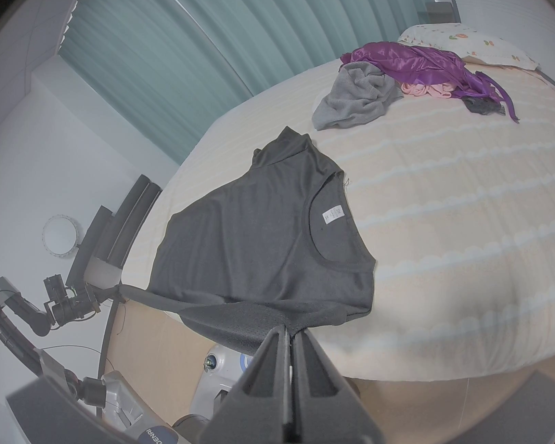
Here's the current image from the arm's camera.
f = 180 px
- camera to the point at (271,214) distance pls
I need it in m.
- 0.337 m
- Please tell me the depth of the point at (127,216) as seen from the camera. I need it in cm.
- 181.5 cm
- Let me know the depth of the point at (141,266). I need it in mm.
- 609 mm
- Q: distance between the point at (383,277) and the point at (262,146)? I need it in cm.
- 49.6 cm
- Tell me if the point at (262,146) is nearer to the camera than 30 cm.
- no
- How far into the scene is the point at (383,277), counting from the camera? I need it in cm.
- 18.1 cm
